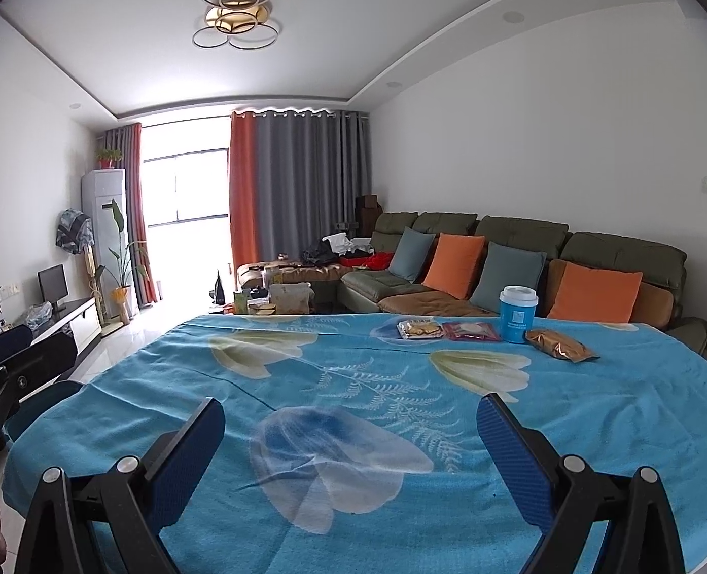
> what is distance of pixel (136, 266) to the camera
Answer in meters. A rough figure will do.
3.12 m
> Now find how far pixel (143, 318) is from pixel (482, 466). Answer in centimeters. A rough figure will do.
370 cm
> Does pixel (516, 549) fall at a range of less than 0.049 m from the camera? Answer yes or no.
no
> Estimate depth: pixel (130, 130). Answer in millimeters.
2797 mm
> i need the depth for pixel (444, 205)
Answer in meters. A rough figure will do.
2.74 m
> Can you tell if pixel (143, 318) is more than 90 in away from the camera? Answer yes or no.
yes
